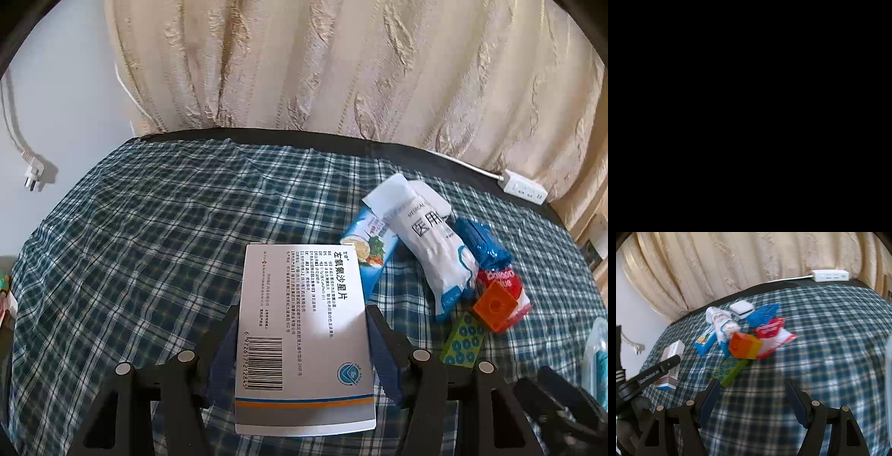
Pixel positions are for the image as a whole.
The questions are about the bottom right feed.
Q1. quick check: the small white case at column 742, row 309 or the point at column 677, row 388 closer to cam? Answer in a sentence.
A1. Of the point at column 677, row 388 and the small white case at column 742, row 309, the one nearer the lens is the point at column 677, row 388.

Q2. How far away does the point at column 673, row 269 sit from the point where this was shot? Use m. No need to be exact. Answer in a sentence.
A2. Relative to the camera, the point at column 673, row 269 sits at a depth of 0.33 metres.

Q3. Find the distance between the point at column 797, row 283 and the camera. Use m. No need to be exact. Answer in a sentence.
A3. The point at column 797, row 283 has a depth from the camera of 0.36 metres.

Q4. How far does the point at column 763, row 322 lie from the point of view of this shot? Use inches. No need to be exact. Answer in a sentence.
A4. From where the picture was taken, the point at column 763, row 322 is about 8 inches away.

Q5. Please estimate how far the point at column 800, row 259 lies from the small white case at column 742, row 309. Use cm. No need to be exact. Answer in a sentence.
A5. The point at column 800, row 259 and the small white case at column 742, row 309 sit about 32 centimetres from each other.

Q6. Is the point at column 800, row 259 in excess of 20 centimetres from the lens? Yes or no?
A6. yes

